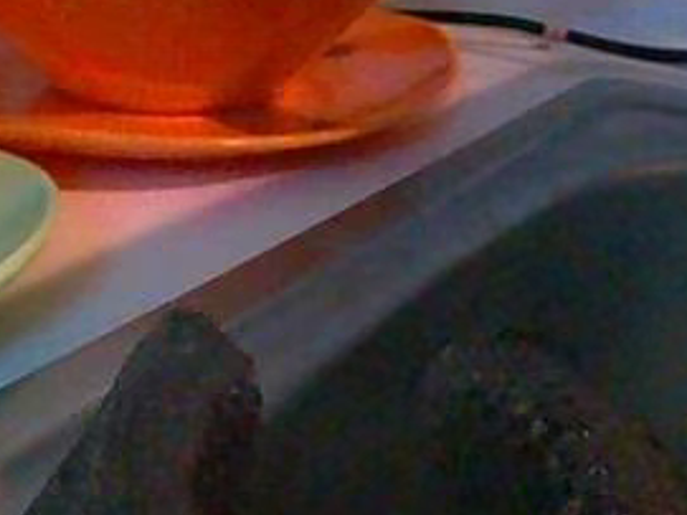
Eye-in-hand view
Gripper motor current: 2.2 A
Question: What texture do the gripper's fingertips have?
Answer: Rough and bumpy

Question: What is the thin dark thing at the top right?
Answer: It looks like a black cable.

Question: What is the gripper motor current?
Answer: The gripper motor current is 2.2 A.

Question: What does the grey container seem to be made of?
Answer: It seems to be made of plastic.

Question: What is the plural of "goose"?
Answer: The plural of "goose" is "geese".

Question: Distance from the point at (647, 112) to the orange plate near (310, 102), in centimetres? A rough figure will do. Answer in JSON.
Answer: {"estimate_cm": 13}

Question: Camera distance of the orange plate near (310, 102), in centimetres? A rough figure will do. Answer in JSON.
Answer: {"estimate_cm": 35}

